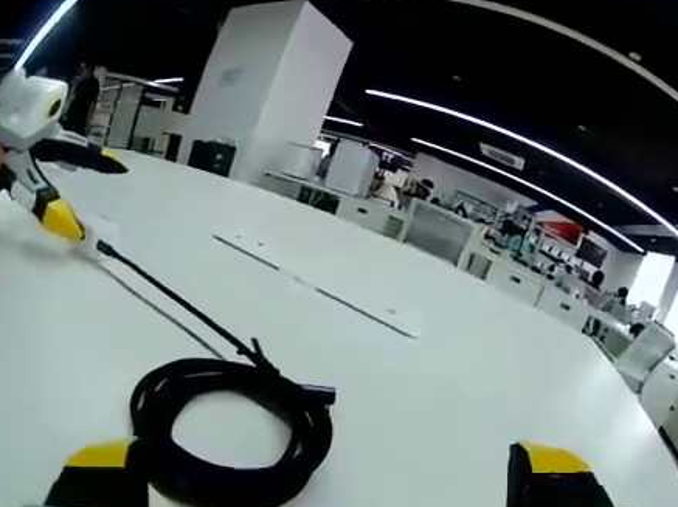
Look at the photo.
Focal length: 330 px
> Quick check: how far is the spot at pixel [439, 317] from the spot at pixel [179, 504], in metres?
~0.37 m.
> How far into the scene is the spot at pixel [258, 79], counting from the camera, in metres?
~2.71 m.
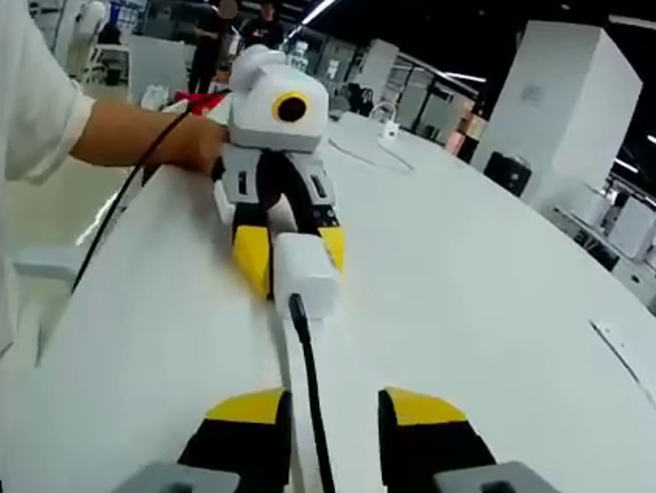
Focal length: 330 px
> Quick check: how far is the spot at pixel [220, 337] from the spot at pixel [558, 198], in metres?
~3.21 m.
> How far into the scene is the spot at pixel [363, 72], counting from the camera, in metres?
~5.65 m.
